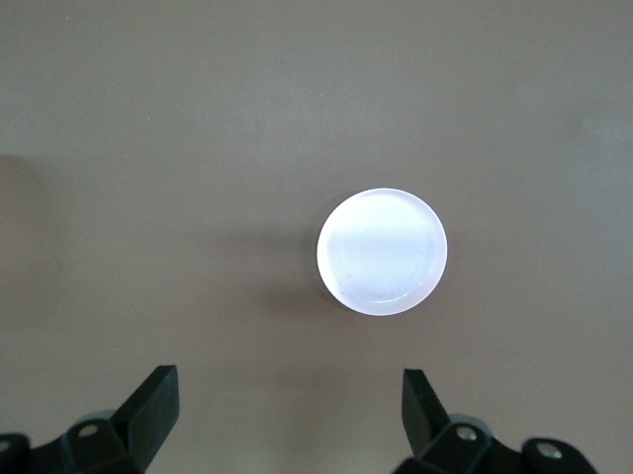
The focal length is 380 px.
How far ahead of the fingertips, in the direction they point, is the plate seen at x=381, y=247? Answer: 0.39 meters
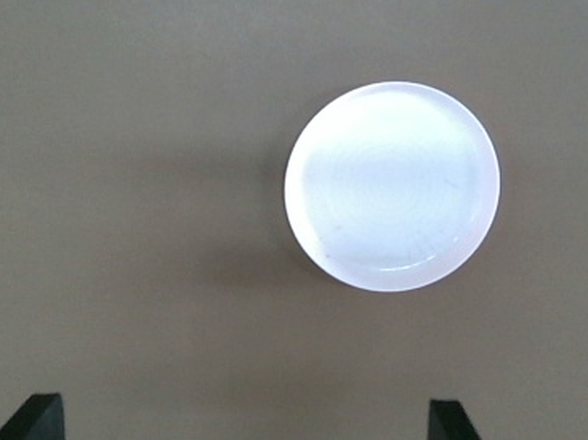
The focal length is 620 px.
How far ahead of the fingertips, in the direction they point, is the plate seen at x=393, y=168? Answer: 0.38 meters
